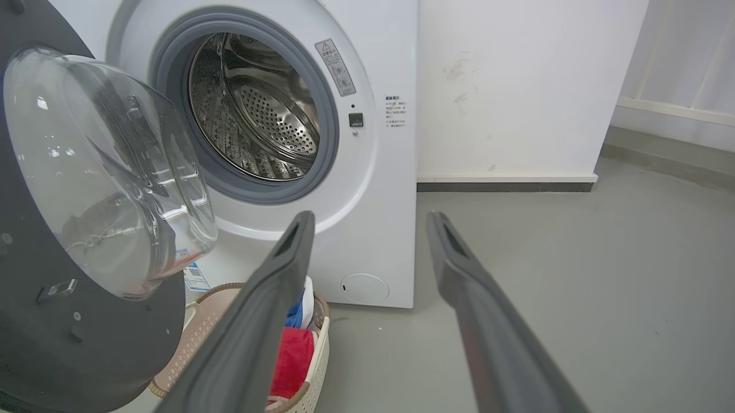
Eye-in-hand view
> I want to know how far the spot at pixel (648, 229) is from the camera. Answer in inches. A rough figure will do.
34 in
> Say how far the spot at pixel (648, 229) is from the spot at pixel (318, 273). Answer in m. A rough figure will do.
1.04 m
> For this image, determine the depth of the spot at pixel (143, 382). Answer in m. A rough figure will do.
0.26 m
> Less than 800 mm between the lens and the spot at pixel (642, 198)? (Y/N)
N
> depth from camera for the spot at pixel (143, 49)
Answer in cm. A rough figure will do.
45 cm
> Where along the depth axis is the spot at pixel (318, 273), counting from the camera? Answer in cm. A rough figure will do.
65 cm
